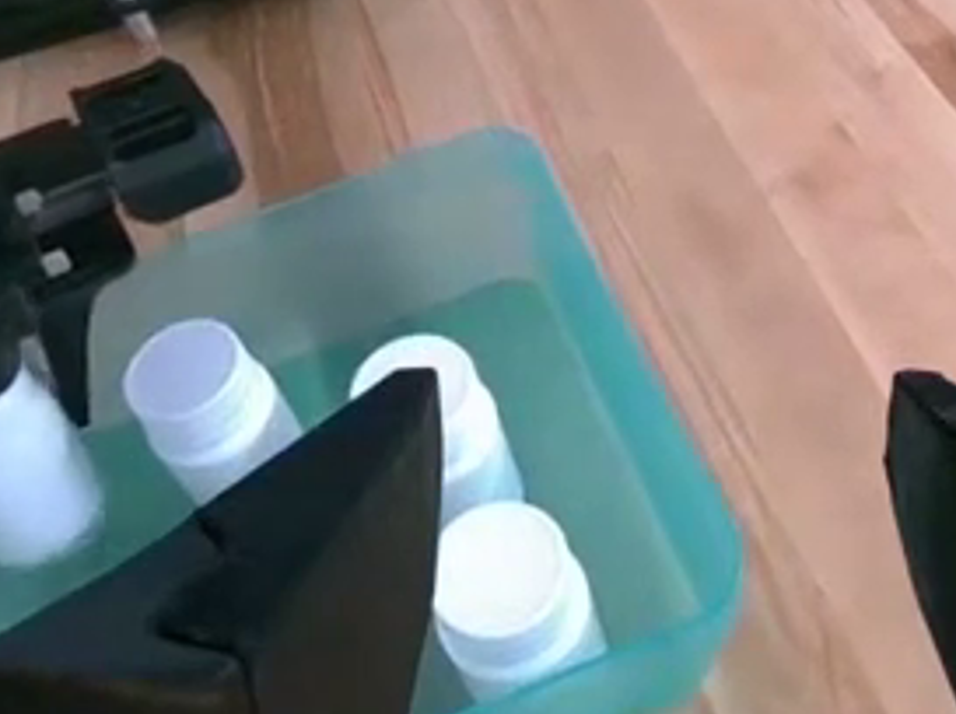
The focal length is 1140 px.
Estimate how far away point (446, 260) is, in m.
0.410
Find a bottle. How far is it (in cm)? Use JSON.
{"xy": [208, 404], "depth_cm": 32.4}
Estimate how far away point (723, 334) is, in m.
0.393
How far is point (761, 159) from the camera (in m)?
0.445
